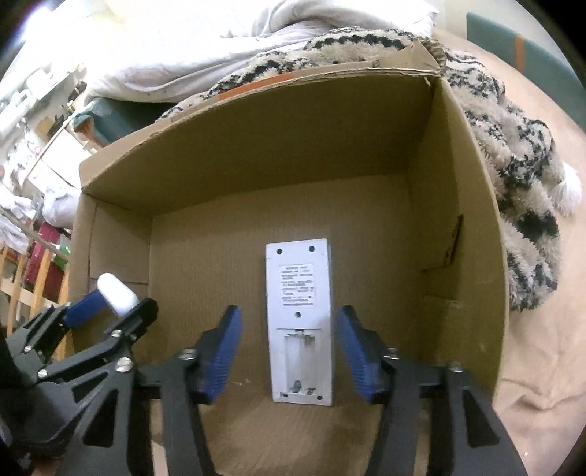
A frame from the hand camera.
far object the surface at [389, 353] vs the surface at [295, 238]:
The surface at [295, 238].
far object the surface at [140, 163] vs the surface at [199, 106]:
The surface at [199, 106].
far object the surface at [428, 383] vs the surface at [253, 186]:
The surface at [253, 186].
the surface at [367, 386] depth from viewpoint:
2.5in.
